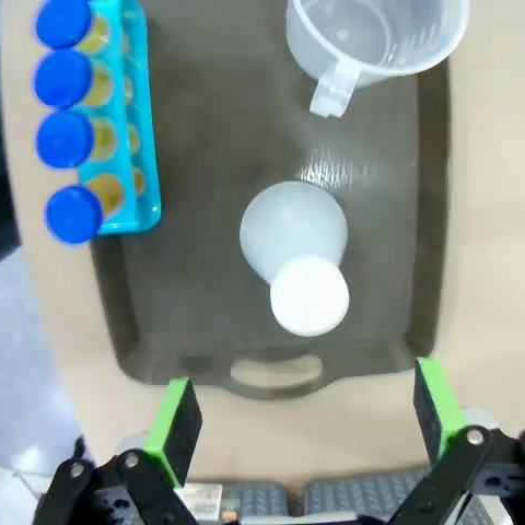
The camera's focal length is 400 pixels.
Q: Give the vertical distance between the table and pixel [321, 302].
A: Around 5.7 inches
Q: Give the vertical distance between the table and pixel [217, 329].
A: Around 0.0 inches
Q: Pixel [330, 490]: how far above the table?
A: Around 1.0 inches
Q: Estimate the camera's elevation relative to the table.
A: Around 12.5 inches
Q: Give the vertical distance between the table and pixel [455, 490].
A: Around 10.5 inches
